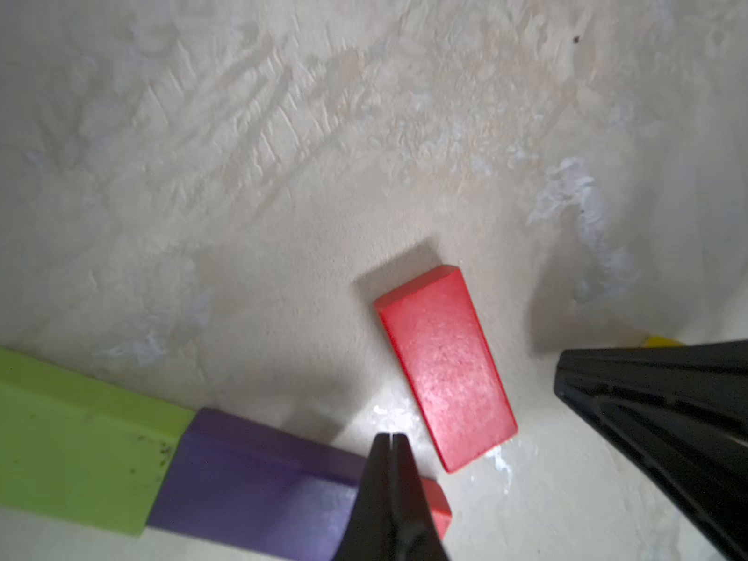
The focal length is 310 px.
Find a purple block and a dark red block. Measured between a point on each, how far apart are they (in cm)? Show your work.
Purple block: pixel (258, 489), depth: about 8.4 cm
Dark red block: pixel (426, 312), depth: about 10.0 cm
Offset in the image plane: about 6.3 cm
Depth offset = 10.0 - 8.4 = 1.6 cm
Straight-line distance = sqrt(offset in the image plane^2 + depth offset^2) = sqrt(6.3^2 + 1.6^2) = 6.5 cm
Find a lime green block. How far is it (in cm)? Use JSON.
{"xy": [68, 445], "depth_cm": 7.4}
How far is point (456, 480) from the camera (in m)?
0.12
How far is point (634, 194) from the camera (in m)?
0.13
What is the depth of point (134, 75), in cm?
8.2
